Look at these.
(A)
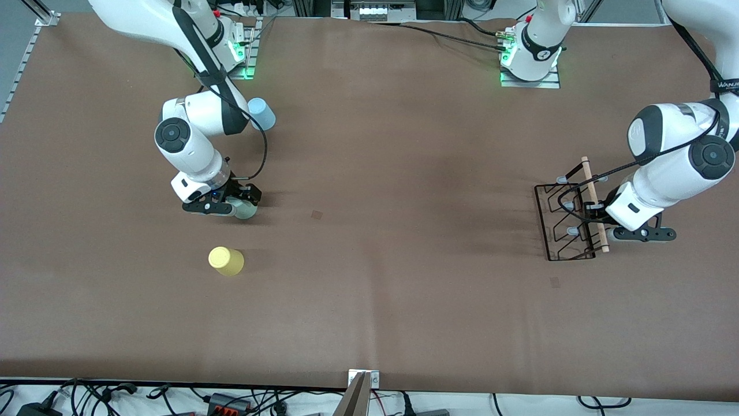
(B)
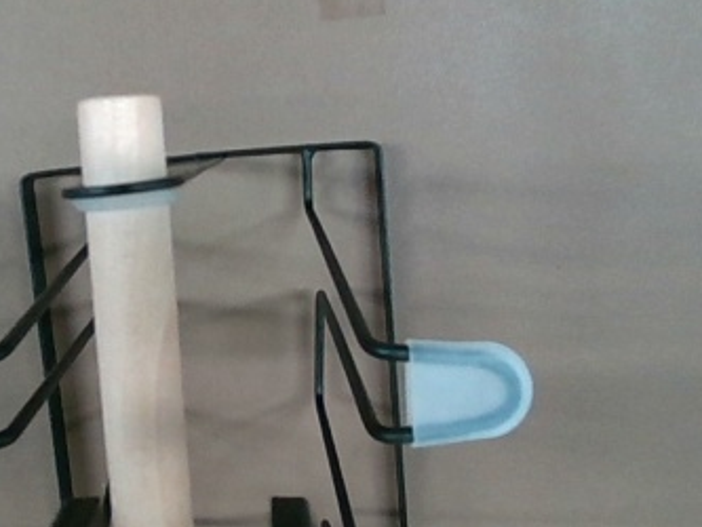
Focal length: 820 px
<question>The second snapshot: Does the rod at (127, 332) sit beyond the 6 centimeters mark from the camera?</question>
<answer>Yes.</answer>
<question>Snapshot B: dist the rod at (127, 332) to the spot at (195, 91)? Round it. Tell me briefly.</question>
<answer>It comes to 18 centimeters.</answer>
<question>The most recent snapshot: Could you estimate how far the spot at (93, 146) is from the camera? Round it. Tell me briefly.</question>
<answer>Approximately 12 centimeters.</answer>
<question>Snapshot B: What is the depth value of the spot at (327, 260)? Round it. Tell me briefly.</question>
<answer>It's about 30 centimeters away.</answer>
